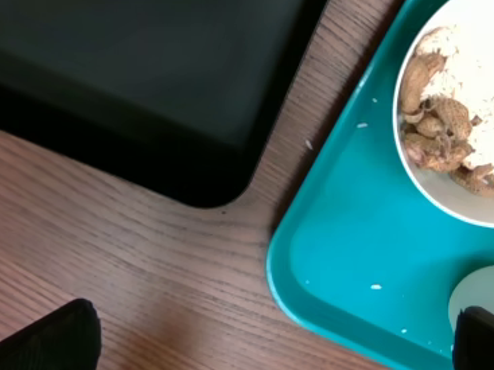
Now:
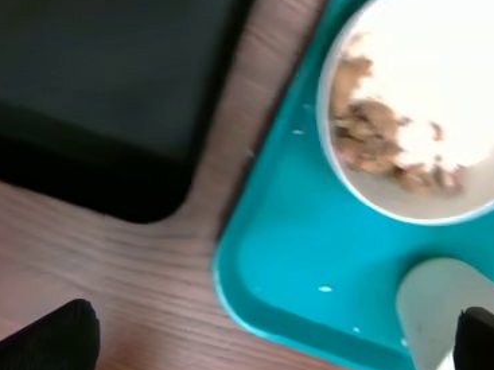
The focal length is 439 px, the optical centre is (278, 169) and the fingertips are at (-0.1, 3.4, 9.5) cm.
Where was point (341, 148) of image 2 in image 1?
[407, 144]
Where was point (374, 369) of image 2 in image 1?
out of view
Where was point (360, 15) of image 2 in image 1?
[438, 9]
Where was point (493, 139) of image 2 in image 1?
out of view
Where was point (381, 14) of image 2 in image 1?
[464, 7]
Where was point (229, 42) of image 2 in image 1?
[299, 34]
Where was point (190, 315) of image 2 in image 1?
[237, 303]
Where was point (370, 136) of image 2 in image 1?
[440, 133]
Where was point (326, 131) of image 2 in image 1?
[395, 125]
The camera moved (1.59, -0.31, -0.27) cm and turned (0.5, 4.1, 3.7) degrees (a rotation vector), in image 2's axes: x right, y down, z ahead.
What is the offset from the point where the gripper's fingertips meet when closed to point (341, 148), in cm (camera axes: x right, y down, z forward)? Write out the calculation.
Same point in image 1: (407, 144)
Lens distortion: small
With the camera's turn undone = (407, 144) rotated by (-0.5, -4.1, -3.7) degrees = (372, 141)
Parallax in x = 372 - 341 = 31 px
Pixels from centre = 372 - 278 = 94 px
Depth = (focal length * move right - pixels from centre * move ahead) / parallax = (439 * 1.59 - 94 * (-0.27)) / 31 = (698.01 - (-25.38)) / 31 = 723.39 / 31 = 23.3 cm
Right of the camera = (x - centre x) * depth / focal length = (341 - 278) * 23.3 / 439 = 3.3 cm
Down from the camera = (y - centre y) * depth / focal length = (148 - 169) * 23.3 / 439 = -1.1 cm
From the fingertips = (right, down, depth) - fingertips = (3.3, -1.1, 23.3) - (-0.1, 3.4, 9.5) = (3.4, -4.5, 13.8) cm
Is that point where the fingertips would close? no
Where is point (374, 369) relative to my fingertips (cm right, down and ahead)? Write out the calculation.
Same point in image 1: out of view, so can't triangulate
Depth by eye ~ 28.7 cm
Right of the camera ~ 6.4 cm
Down from the camera ~ 13.2 cm
From the fingertips = (right, down, depth) - fingertips = (6.4, 13.2, 28.7) - (-0.1, 3.4, 9.5) = (6.5, 9.8, 19.2) cm
Is that point where the fingertips would close? no
